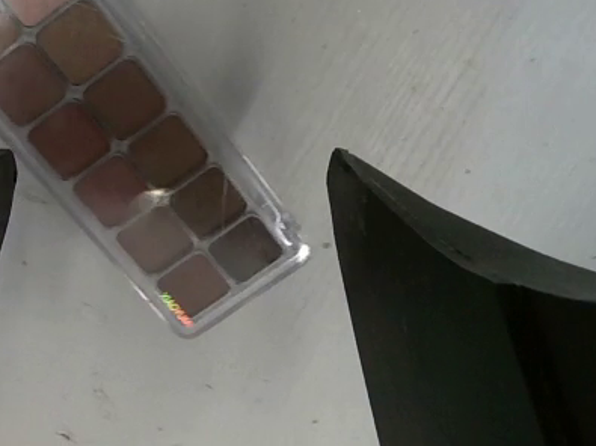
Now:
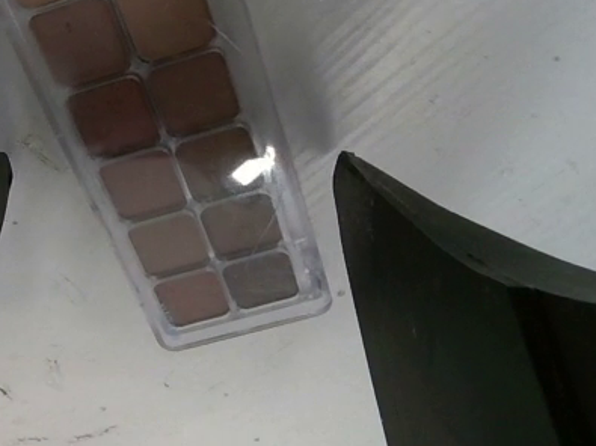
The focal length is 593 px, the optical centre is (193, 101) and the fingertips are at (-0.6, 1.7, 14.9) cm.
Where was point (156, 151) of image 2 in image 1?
[112, 157]
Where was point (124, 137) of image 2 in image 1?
[83, 153]
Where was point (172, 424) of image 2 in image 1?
[226, 423]
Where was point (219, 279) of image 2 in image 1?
[209, 259]
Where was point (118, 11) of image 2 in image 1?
[42, 51]
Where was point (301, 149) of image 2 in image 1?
[231, 121]
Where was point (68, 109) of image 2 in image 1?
[31, 143]
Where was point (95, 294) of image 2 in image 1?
[114, 311]
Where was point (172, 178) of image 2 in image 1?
[134, 177]
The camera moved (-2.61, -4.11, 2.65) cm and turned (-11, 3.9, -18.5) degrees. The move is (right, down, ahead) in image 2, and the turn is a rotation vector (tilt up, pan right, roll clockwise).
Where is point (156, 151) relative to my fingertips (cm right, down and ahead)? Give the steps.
In image 1: (112, 157)
Lens distortion: small
Without the rotation = (112, 157) rotated by (11, -3.9, 18.5) degrees = (75, 9)
Disparity in y = 9 - 151 = -142 px
Pixels from centre = 9 - 101 = -92 px
Depth = (focal length * move down - pixels from centre * move ahead) / disparity = (593 * (-4.11) - (-92) * 2.65) / (-142) = (-2437.23 - (-243.8)) / (-142) = -2193.43 / (-142) = 15.4 cm
Right of the camera = (x - centre x) * depth / focal length = (156 - 193) * 15.4 / 593 = -1.0 cm
Down from the camera = (y - centre y) * depth / focal length = (151 - 101) * 15.4 / 593 = 1.3 cm
Offset = (right, down, depth) - fingertips = (-1.0, 1.3, 15.4) - (-0.6, 1.7, 14.9) = (-0.4, -0.4, 0.5) cm
Between the fingers? maybe
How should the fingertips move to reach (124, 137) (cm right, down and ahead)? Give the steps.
In image 1: (83, 153)
Lens distortion: small
Without the rotation = (83, 153) rotated by (11, -3.9, 18.5) degrees = (48, -5)
Disparity in y = -5 - 137 = -142 px
Pixels from centre = -5 - 101 = -106 px
Depth = (focal length * move down - pixels from centre * move ahead) / disparity = (593 * (-4.11) - (-106) * 2.65) / (-142) = (-2437.23 - (-280.9)) / (-142) = -2156.33 / (-142) = 15.2 cm
Right of the camera = (x - centre x) * depth / focal length = (124 - 193) * 15.2 / 593 = -1.8 cm
Down from the camera = (y - centre y) * depth / focal length = (137 - 101) * 15.2 / 593 = 0.9 cm
Offset = (right, down, depth) - fingertips = (-1.8, 0.9, 15.2) - (-0.6, 1.7, 14.9) = (-1.2, -0.8, 0.3) cm
Between the fingers? maybe
